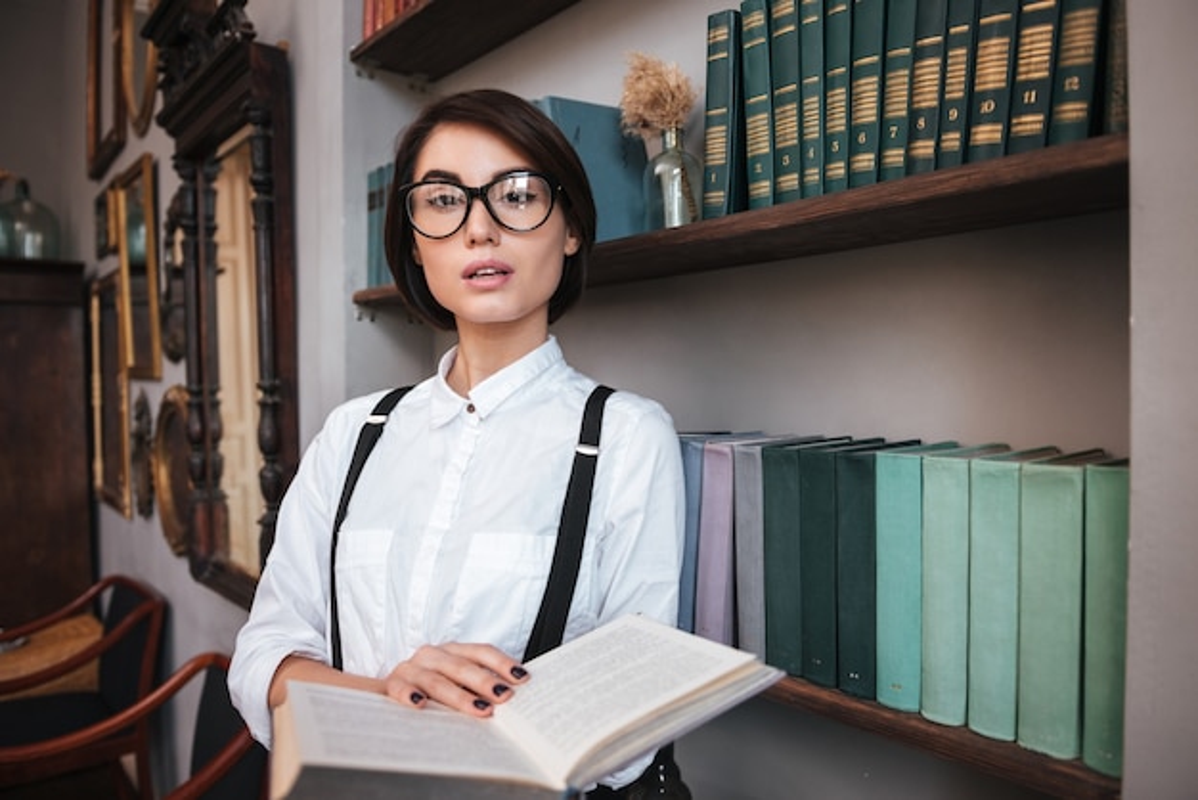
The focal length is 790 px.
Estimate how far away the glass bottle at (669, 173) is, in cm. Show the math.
Endpoints: (668, 129), (676, 227)
Actual size ≈ 13.6 cm
Apparent size = √((676 - 668)² + (227 - 129)²) = 98 px
Depth = focal length × actual size / apparent size = 790 × 13.6 / 98 = 109.6 cm
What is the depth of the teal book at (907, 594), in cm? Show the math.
Endpoints: (915, 446), (881, 704)
Actual size ≈ 26.8 cm
Apparent size = √((915 - 881)² + (704 - 446)²) = 260 px
Depth = focal length × actual size / apparent size = 790 × 26.8 / 260 = 81.4 cm
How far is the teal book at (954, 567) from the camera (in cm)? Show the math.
Endpoints: (966, 448), (924, 717)
Actual size ≈ 27.1 cm
Apparent size = √((966 - 924)² + (717 - 448)²) = 272 px
Depth = focal length × actual size / apparent size = 790 × 27.1 / 272 = 78.7 cm
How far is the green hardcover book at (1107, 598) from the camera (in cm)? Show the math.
Endpoints: (1107, 460), (1101, 772)
Actual size ≈ 26.7 cm
Apparent size = √((1107 - 1101)² + (772 - 460)²) = 312 px
Depth = focal length × actual size / apparent size = 790 × 26.7 / 312 = 67.6 cm
